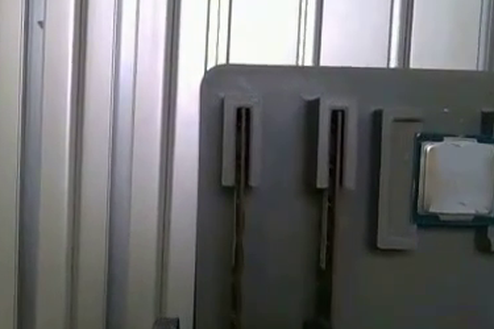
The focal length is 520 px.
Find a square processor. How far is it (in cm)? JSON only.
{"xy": [457, 167], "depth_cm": 20.6}
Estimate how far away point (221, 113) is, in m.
0.214
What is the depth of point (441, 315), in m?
0.222
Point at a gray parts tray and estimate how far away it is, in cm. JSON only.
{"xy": [316, 165], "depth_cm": 20.9}
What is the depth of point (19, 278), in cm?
22.6
